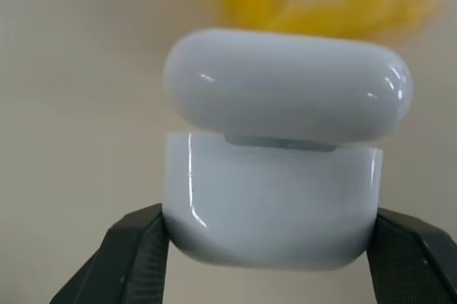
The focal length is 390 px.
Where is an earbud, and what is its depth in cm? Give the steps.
Position in the image: (275, 189)
Edge pixels: (275, 267), (292, 35)
Size in the image = sqrt((292 - 275)^2 + (267 - 35)^2) = 233 px
True size ≈ 4.9 cm
Distance from the camera = focal length * true size / size in the image = 390 * 4.9 / 233 = 8.2 cm
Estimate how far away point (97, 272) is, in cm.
6.7
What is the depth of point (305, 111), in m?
0.07
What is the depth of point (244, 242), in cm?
8.6
